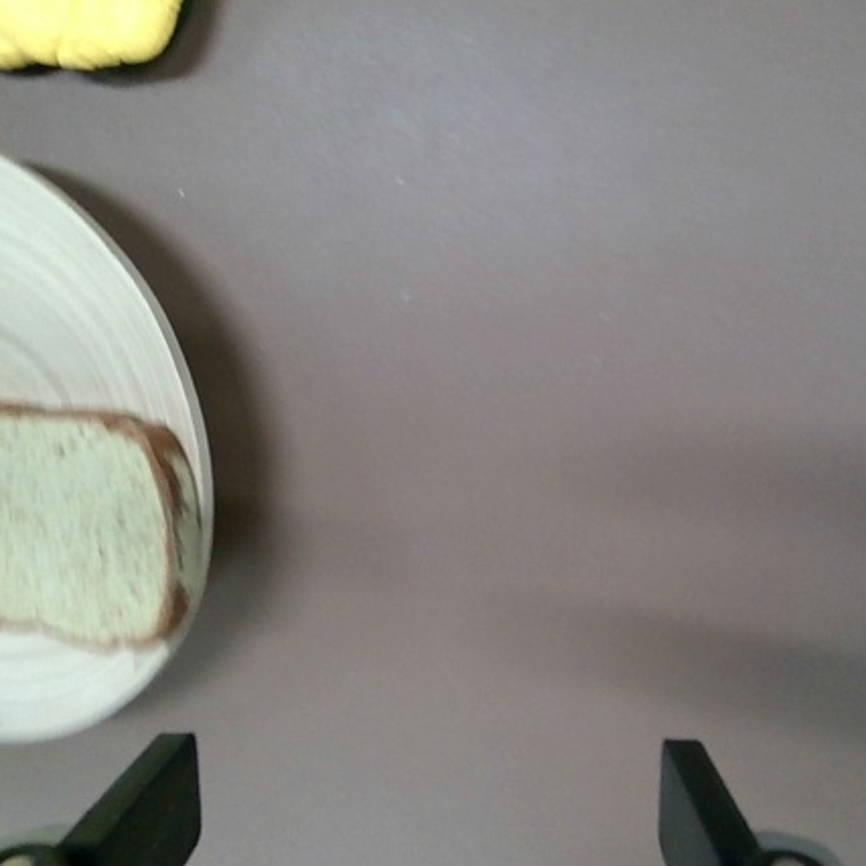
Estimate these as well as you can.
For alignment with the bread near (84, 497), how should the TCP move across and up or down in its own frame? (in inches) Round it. left: 7, then up: 1
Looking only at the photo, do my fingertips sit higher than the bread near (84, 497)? no
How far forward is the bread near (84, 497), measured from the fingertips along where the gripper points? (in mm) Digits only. 190
